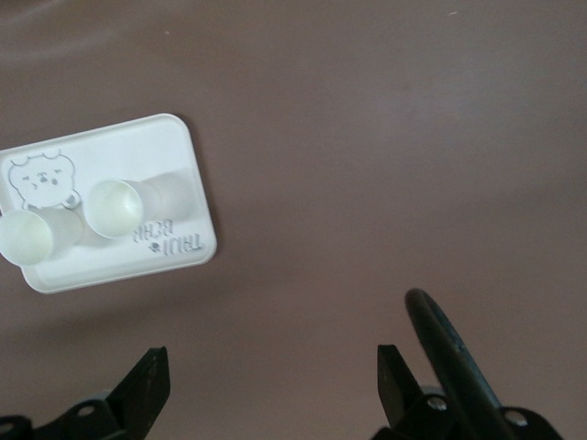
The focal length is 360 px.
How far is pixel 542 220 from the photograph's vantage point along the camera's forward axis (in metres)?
0.502

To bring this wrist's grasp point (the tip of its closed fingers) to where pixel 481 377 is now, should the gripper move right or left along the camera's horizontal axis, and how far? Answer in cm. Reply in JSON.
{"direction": "right", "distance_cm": 6.7}

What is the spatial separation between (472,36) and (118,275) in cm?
61.1

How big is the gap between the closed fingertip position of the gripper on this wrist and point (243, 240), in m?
0.372

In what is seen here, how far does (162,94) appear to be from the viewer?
49.7 centimetres

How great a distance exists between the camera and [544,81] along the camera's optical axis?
47.0cm

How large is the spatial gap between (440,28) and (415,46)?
0.124 feet

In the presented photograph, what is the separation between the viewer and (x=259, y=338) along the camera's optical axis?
0.555 meters

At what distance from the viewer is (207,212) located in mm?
521

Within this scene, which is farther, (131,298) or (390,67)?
(131,298)

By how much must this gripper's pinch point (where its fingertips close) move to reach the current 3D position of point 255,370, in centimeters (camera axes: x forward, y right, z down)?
(40.1, -5.3, 17.9)

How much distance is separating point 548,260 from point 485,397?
522mm

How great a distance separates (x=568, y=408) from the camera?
0.550 metres

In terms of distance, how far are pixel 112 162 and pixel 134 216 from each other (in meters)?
0.108

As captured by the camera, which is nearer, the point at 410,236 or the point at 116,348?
the point at 410,236

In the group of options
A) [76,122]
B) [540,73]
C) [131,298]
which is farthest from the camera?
[131,298]

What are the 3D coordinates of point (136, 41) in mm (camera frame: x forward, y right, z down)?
(485, -220, -248)

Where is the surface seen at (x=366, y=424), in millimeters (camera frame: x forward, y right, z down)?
(573, 115, 331)

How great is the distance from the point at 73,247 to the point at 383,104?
0.508 m

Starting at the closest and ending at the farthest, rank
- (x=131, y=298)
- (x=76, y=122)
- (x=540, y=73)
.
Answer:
(x=540, y=73) → (x=76, y=122) → (x=131, y=298)

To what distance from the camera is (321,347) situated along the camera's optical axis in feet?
1.814

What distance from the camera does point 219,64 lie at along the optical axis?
48.6 centimetres

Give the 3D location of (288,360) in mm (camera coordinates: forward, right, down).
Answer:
(559, -11, 220)

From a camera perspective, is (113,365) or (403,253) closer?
(403,253)

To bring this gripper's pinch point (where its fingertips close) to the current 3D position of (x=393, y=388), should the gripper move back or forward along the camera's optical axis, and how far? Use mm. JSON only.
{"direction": "back", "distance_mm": 40}

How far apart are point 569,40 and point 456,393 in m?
0.554

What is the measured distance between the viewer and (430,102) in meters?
0.482
